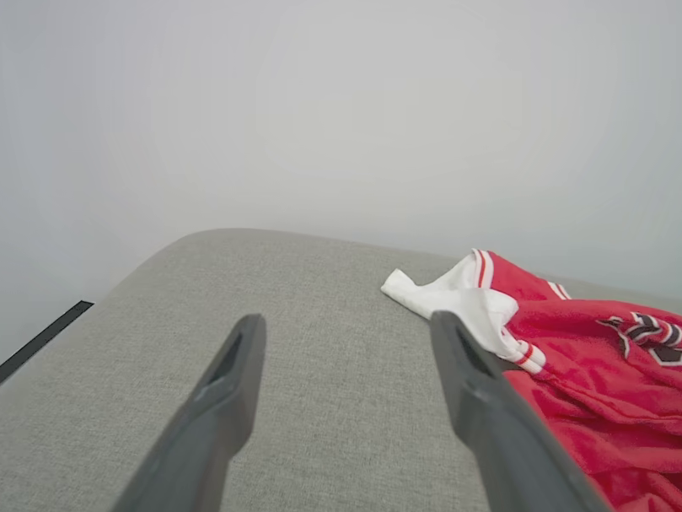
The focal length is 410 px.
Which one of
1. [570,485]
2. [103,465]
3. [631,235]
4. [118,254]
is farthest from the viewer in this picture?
[118,254]

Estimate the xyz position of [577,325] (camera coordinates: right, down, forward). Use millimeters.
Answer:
(177, 52, 304)

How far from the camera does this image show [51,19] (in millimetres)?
575

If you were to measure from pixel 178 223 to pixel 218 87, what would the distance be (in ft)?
0.780

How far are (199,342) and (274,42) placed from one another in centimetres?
40.1

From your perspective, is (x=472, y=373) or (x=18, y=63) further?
(x=18, y=63)

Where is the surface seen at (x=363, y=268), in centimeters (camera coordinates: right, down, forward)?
(2.4, 1.3, 43.4)

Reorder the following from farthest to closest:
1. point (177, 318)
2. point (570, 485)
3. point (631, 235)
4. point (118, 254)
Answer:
point (118, 254), point (631, 235), point (177, 318), point (570, 485)

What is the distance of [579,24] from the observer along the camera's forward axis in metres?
0.467

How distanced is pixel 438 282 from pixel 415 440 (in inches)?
6.88

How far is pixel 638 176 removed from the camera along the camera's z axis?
537 millimetres

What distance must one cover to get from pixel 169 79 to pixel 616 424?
0.637 m

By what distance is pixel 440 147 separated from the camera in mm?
561

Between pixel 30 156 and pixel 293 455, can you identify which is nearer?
pixel 293 455

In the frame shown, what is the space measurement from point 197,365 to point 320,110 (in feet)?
1.271

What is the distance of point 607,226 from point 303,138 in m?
0.448

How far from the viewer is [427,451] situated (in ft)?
0.813

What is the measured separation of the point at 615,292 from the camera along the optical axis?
1.413 ft

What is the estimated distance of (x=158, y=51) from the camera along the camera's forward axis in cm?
56.7

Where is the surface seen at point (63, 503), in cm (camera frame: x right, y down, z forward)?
(-15.2, 13.6, 22.2)

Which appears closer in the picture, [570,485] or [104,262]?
[570,485]

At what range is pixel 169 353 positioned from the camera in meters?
0.319

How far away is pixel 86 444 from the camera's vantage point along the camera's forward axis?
25.1 centimetres
